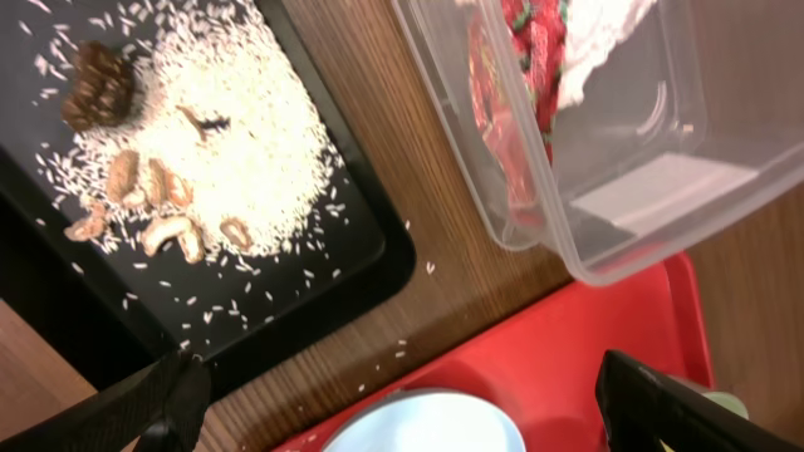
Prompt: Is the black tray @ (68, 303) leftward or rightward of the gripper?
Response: left

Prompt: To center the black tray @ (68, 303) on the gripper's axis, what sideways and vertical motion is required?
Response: left: 19.0 centimeters; down: 6.8 centimeters

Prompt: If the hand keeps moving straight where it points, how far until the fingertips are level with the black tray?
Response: 11.6 centimeters

